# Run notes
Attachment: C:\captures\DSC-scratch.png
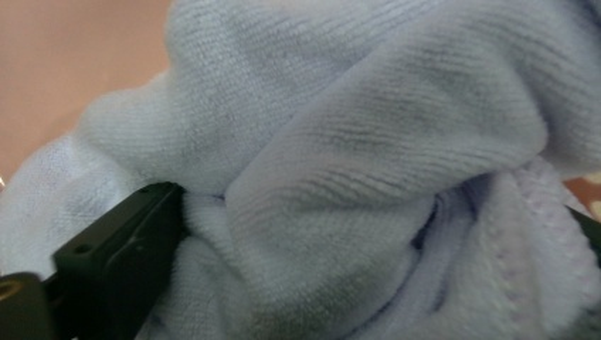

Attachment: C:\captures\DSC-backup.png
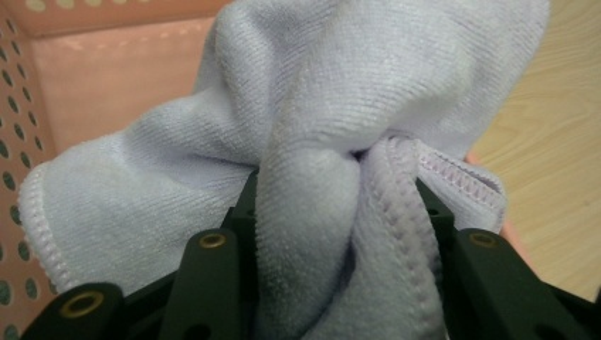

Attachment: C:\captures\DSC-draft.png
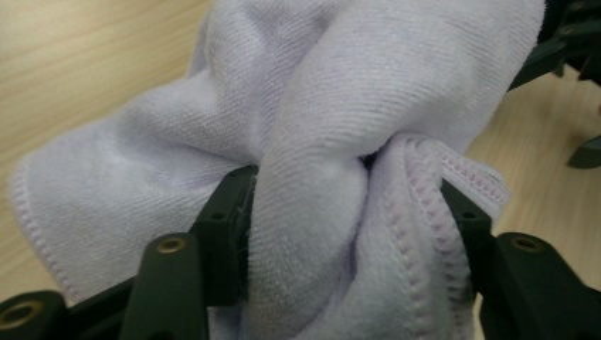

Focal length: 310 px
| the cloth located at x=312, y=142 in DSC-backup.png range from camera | 0.07 meters. |
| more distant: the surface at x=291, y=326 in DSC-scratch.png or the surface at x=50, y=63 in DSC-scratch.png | The surface at x=50, y=63 in DSC-scratch.png. |
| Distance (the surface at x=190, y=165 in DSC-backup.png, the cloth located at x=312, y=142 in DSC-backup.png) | 0.05 meters. |
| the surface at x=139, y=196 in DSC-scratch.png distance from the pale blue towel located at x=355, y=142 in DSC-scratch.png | 0.06 meters. |
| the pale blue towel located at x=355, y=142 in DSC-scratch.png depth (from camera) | 0.06 meters. |
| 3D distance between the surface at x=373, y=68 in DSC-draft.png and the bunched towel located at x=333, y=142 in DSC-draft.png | 0.02 meters. |
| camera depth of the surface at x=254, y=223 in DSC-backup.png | 0.08 meters. |
